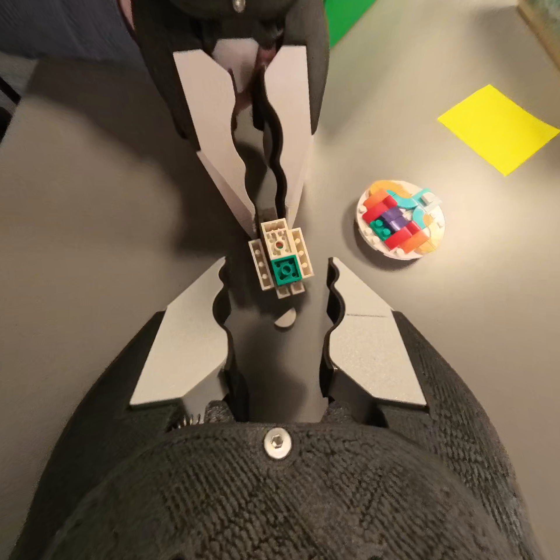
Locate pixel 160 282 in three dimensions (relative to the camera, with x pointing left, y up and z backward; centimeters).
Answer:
(8.0, -0.1, -15.8)

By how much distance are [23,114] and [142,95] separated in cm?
9.4

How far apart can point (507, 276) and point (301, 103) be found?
0.186 metres

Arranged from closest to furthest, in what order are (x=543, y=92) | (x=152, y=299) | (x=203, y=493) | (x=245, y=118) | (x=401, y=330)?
(x=203, y=493), (x=401, y=330), (x=152, y=299), (x=245, y=118), (x=543, y=92)

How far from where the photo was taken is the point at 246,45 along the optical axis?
0.426 ft

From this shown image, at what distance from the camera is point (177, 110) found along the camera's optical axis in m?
0.117

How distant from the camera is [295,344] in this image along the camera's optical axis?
151mm

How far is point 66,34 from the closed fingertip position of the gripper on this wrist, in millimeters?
262

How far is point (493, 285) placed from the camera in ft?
0.554

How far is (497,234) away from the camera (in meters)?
0.181

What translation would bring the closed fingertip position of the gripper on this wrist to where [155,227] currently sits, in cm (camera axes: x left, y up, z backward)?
(9.0, 2.4, -1.6)

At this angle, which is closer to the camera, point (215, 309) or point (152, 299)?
point (215, 309)

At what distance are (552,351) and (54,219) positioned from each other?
0.354m

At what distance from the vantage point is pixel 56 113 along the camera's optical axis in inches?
7.65

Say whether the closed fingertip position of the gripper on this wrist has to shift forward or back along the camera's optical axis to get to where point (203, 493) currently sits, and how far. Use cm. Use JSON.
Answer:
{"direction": "back", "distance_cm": 11.0}

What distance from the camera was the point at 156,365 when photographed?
71mm

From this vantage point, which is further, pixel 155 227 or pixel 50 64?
pixel 50 64

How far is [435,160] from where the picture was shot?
0.654ft

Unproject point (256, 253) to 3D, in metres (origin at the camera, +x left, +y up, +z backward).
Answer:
(0.015, 0.017, -0.149)

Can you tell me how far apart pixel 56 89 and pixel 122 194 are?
127 mm

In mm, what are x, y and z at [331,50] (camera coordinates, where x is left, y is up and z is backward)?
(-51, 227, -233)

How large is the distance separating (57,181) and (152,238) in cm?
8.9

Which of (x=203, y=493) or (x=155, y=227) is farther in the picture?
(x=155, y=227)

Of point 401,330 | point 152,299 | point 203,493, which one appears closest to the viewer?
point 203,493

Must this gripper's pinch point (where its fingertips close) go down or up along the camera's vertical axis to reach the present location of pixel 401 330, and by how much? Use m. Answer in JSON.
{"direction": "down", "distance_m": 0.031}

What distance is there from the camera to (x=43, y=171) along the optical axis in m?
0.178

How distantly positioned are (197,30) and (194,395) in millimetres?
160
